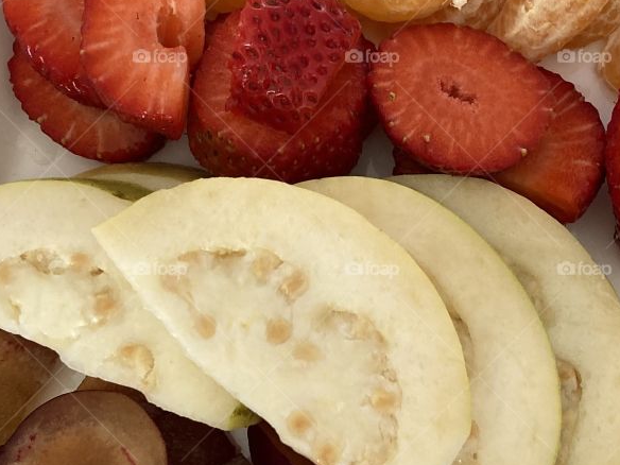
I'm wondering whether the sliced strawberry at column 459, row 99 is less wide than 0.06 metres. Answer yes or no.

Yes.

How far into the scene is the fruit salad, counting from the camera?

Somewhere near 0.254 metres.

